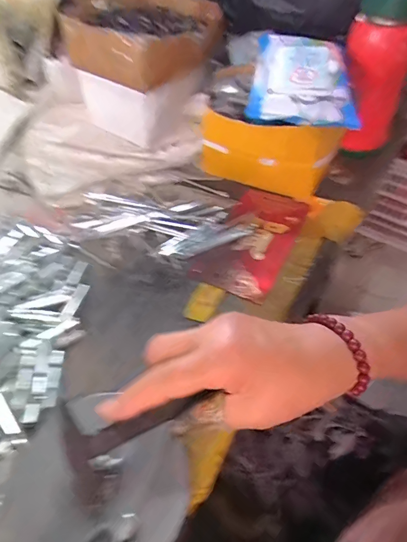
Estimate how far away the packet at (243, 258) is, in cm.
43.0
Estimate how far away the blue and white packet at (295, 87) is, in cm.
41.4
